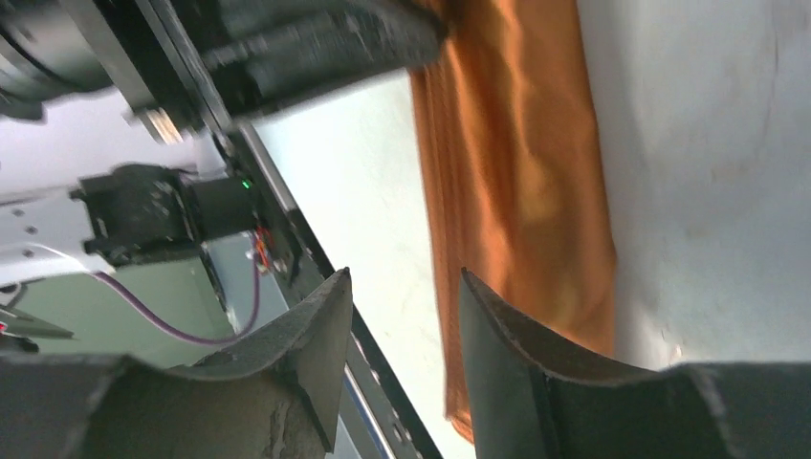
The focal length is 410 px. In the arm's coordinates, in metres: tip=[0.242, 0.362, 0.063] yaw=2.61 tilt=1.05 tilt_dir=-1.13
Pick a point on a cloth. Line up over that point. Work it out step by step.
Cloth: pixel (502, 96)
Going straight down, the gripper lands at: (481, 251)
Offset right in the picture: about 0.003 m
Offset up in the picture: about 0.061 m
Picture right, in the arm's axes = (cos(yaw), sin(yaw)) = (cos(2.61), sin(2.61)) = (-0.862, 0.507)
Picture up, in the arm's axes = (-sin(yaw), cos(yaw)) = (-0.507, -0.862)
Move = offset right * picture right + offset up * picture up = 0.003 * (-0.862, 0.507) + 0.061 * (-0.507, -0.862) = (-0.034, -0.051) m
Goal = tip + move = (0.242, 0.362) + (-0.034, -0.051) = (0.208, 0.311) m
Length of the move = sqrt((-0.034)^2 + (-0.051)^2) = 0.061 m
Lined up before the move (within 0.02 m)? 0.061 >= 0.02, so no
